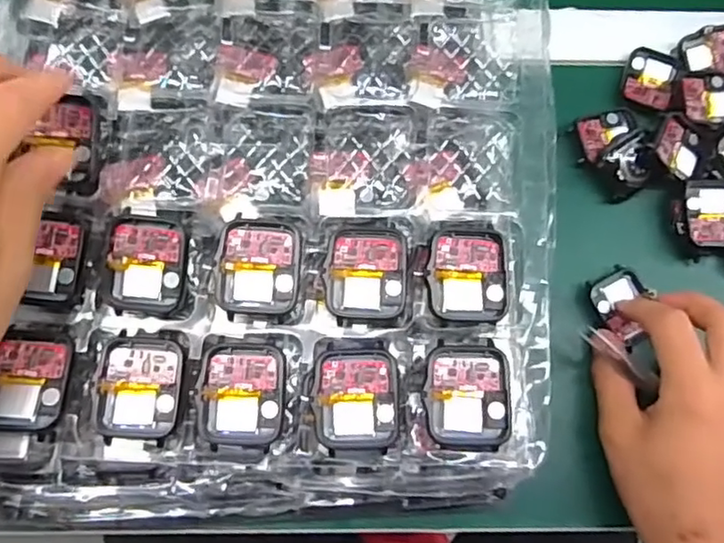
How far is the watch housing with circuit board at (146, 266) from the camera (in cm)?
27.8
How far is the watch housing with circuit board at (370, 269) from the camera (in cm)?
28.4
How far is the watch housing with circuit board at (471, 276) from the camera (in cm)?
27.9
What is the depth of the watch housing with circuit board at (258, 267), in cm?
28.0
